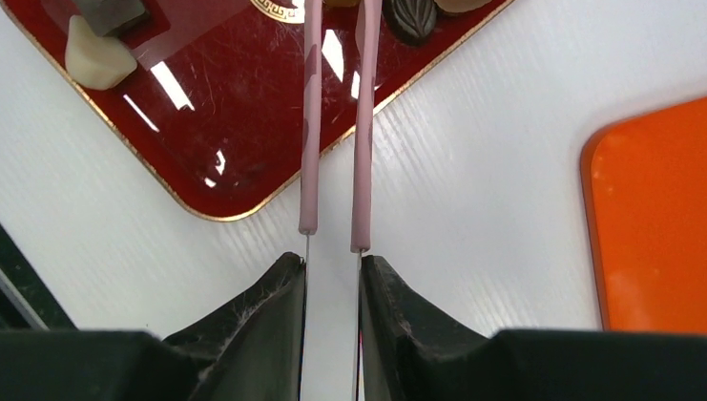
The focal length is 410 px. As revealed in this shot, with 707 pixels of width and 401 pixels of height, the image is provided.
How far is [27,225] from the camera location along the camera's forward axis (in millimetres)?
219

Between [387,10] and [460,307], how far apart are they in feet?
0.555

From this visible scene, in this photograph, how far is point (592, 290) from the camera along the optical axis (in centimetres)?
24.9

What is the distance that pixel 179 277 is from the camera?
230 mm

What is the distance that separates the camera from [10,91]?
20.7cm

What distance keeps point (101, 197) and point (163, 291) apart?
0.063 m

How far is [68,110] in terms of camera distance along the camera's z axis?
0.211m

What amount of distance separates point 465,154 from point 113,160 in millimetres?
191

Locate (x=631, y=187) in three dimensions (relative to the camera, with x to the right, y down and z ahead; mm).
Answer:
(157, -7, 236)

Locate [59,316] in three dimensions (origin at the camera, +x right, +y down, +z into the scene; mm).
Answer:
(-172, 68, 232)

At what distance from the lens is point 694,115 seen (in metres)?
0.231

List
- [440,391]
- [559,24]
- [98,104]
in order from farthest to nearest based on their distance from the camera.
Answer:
1. [559,24]
2. [98,104]
3. [440,391]

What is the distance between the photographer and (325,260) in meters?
0.234

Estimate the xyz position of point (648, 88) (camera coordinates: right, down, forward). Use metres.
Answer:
(0.161, -0.061, 0.229)

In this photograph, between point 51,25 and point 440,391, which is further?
point 51,25

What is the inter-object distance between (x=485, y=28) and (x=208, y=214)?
173mm

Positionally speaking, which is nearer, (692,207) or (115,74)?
(115,74)

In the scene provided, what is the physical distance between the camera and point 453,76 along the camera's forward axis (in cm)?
22.1

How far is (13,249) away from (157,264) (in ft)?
0.269

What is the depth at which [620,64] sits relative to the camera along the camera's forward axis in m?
0.226

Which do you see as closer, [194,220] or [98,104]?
[98,104]

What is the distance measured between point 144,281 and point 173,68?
119 millimetres

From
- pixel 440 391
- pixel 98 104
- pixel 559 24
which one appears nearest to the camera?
pixel 440 391
